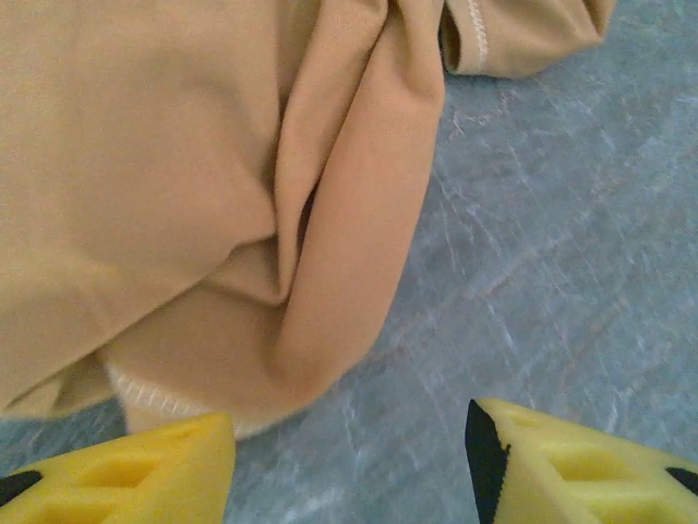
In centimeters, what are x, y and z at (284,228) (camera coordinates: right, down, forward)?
(-1.6, -0.9, 11.3)

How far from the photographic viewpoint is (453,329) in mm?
164

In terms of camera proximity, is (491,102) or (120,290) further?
(491,102)

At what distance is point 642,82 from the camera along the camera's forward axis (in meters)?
0.243

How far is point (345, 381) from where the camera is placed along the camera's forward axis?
14.2 cm

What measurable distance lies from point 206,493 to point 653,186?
0.878 ft

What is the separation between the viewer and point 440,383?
6.25 inches

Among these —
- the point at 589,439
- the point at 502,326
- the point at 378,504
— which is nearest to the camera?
the point at 589,439

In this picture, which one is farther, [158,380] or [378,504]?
[378,504]

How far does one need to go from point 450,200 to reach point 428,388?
2.87 inches

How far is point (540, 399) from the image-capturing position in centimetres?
18.1

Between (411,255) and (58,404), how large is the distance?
116mm

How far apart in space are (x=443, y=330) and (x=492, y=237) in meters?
0.046

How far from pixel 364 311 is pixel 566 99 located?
0.167 metres

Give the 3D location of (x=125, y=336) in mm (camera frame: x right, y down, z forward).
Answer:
(-54, 18, 105)

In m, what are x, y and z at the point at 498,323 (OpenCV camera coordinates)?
(0.063, 0.025, 0.175)

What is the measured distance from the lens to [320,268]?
11.4 centimetres

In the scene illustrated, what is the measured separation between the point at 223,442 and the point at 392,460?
0.265 feet

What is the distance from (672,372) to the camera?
0.225 m

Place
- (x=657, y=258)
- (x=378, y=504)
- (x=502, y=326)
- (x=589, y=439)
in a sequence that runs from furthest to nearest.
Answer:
1. (x=657, y=258)
2. (x=502, y=326)
3. (x=378, y=504)
4. (x=589, y=439)

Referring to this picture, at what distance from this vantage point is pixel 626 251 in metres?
0.219

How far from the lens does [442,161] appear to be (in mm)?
171

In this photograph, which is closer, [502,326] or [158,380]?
[158,380]
